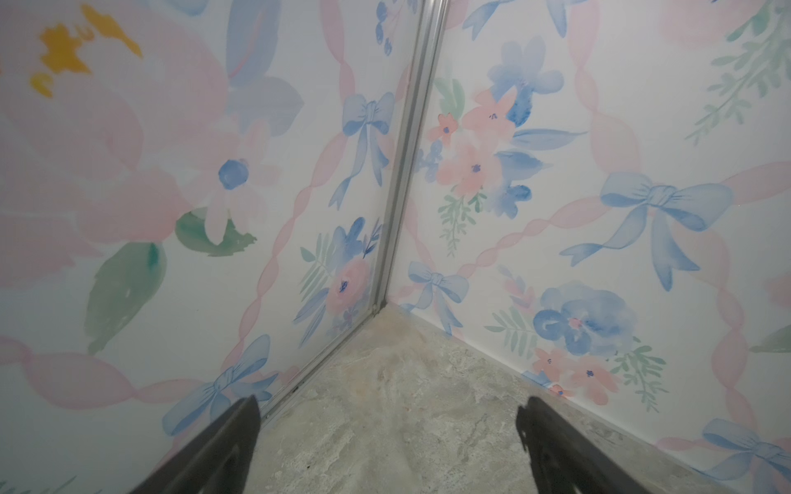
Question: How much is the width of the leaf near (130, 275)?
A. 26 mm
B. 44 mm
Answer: B

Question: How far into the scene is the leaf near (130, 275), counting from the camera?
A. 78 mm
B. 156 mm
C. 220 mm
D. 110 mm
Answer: C

